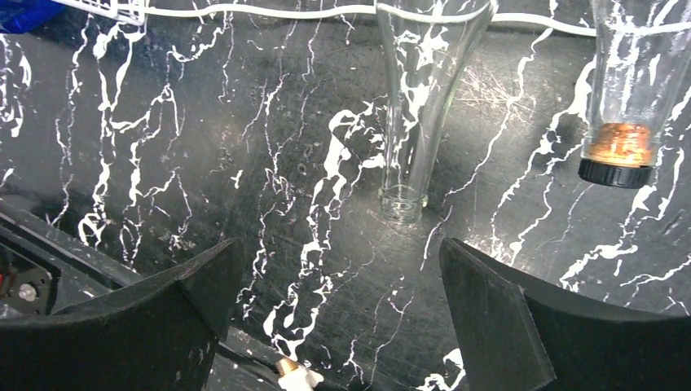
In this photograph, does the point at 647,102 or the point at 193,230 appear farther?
the point at 193,230

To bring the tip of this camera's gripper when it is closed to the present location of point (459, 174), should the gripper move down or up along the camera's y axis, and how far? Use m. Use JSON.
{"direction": "up", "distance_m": 0.036}

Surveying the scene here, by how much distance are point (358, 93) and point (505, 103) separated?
0.317 ft

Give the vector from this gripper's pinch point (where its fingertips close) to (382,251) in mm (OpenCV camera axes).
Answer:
(29, 20, 118)

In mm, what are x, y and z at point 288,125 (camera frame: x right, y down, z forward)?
(-43, -55, 264)

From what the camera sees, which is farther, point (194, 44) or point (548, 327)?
point (194, 44)

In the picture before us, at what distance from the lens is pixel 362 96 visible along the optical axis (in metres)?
0.247

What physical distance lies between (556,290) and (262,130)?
0.753 feet

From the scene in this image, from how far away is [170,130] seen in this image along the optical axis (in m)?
0.291

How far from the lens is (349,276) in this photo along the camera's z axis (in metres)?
0.278

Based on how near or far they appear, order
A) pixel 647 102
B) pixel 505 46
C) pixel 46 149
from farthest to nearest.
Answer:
pixel 46 149 > pixel 505 46 > pixel 647 102

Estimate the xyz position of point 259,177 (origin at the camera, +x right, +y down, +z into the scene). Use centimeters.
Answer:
(-6.8, -1.7, 28.0)

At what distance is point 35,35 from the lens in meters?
0.304

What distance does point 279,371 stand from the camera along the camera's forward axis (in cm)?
31.4

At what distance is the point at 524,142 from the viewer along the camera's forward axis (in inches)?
8.95

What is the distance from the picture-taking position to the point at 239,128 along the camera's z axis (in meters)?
0.275

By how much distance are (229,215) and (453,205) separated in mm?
179

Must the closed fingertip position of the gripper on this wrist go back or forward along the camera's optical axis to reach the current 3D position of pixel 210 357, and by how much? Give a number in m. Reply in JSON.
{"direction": "back", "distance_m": 0.037}

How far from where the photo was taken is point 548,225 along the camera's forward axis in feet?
0.768

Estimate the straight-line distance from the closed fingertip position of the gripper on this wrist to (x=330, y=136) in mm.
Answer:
127

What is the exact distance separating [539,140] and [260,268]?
0.230 m

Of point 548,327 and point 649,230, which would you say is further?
point 649,230

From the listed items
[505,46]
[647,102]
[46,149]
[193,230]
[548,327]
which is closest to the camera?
[548,327]

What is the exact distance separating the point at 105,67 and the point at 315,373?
1.037 feet

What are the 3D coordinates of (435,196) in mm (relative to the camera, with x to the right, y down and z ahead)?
(63, -2, 249)

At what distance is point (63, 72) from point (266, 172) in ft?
0.678

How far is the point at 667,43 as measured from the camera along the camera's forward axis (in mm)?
159
